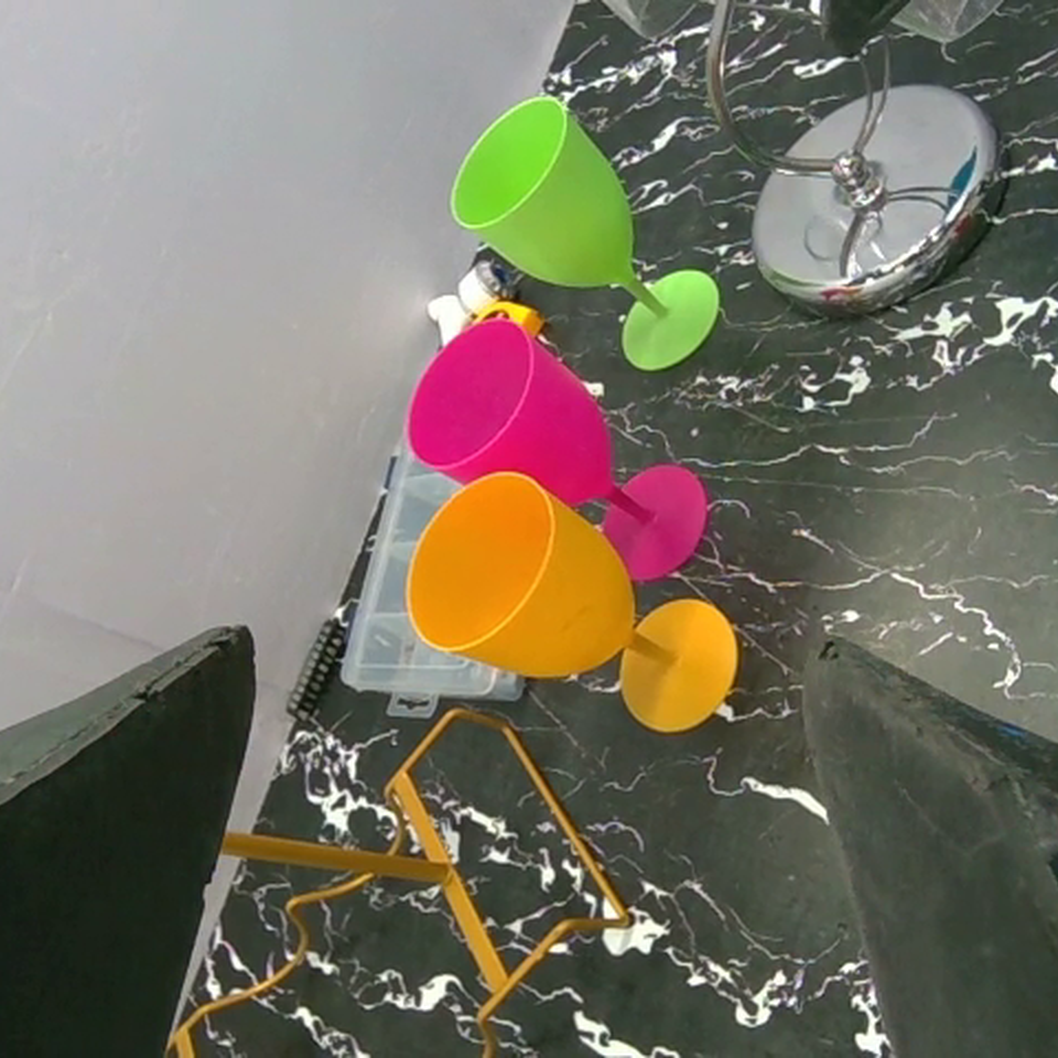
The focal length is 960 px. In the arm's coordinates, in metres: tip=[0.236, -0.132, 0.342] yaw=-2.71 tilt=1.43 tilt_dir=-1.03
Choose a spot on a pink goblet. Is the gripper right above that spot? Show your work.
Pink goblet: pixel (490, 373)
Where the gripper would land: (1054, 903)
Offset right in the image ≈ -0.174 m
Offset up in the image ≈ 0.258 m
Image right, in the arm's axes = (cos(yaw), sin(yaw)) = (cos(-2.71), sin(-2.71)) = (-0.908, -0.418)
Image up, in the arm's axes = (-sin(yaw), cos(yaw)) = (0.418, -0.908)
Move = offset right × image right + offset up × image up = -0.174 × (-0.908, -0.418) + 0.258 × (0.418, -0.908) = (0.266, -0.162) m
Target = tip + move = (0.236, -0.132) + (0.266, -0.162) = (0.502, -0.294) m
Distance to move = √(0.266² + (-0.162)²) = 0.311 m
Lined up (within 0.02 m)? 0.311 ≥ 0.02, so no
